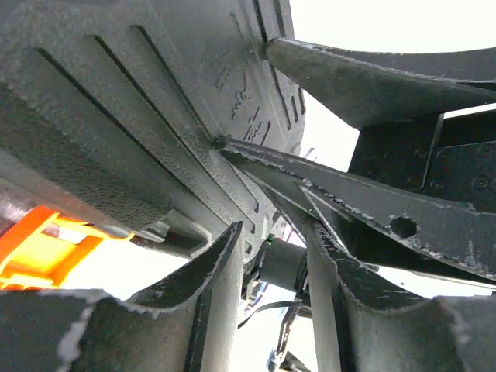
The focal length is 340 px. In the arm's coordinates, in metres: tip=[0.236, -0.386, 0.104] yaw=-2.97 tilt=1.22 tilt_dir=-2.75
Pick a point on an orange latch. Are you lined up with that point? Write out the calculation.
Orange latch: at (31, 259)
Where the gripper would land, going straight down: (275, 228)
Gap right in the picture ≈ -0.049 m
Gap up in the picture ≈ -0.006 m
Picture right, in the arm's axes = (cos(yaw), sin(yaw)) = (cos(-2.97), sin(-2.97)) = (-0.985, -0.171)
Picture up, in the arm's axes = (-sin(yaw), cos(yaw)) = (0.171, -0.985)
Move = gap right × picture right + gap up × picture up = -0.049 × (-0.985, -0.171) + (-0.006) × (0.171, -0.985) = (0.047, 0.014) m
Goal = tip + move = (0.236, -0.386) + (0.047, 0.014) = (0.283, -0.372) m
Distance to move = √(0.047² + 0.014²) = 0.049 m
Lined up (within 0.02 m)? 0.049 ≥ 0.02, so no
